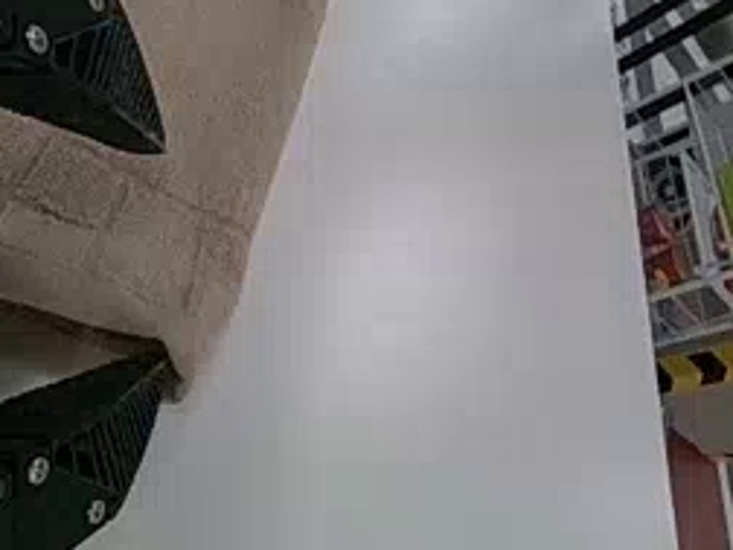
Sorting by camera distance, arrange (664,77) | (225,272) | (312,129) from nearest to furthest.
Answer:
(225,272) → (312,129) → (664,77)

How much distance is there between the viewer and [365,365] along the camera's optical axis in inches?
11.52

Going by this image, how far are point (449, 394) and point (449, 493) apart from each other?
0.05 m

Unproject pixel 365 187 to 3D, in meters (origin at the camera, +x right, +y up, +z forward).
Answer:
(0.000, 0.046, 0.334)

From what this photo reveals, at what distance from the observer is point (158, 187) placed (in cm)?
24.6

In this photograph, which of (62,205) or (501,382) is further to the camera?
(501,382)

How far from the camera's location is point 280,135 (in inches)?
11.36

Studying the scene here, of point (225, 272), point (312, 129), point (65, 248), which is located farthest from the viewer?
point (312, 129)

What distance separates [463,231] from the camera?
0.39m

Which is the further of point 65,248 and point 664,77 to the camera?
point 664,77

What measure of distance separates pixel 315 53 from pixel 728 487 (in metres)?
3.17

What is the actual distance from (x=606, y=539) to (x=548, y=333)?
131 millimetres

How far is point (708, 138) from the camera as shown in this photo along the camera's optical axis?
6.571ft

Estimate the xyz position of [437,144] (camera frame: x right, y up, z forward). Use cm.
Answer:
(4.6, 8.4, 39.9)

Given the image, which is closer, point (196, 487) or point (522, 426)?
point (196, 487)

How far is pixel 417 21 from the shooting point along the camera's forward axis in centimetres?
43.4

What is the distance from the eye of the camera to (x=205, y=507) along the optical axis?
0.22 meters

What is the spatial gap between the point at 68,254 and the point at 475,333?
22.4cm

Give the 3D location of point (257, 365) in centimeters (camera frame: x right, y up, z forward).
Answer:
(-4.3, -3.5, 25.2)

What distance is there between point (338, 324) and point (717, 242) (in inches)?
84.71

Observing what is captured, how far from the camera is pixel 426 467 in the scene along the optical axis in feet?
0.98

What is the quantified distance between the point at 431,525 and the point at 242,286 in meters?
0.14

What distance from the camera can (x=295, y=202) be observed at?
29.5 cm
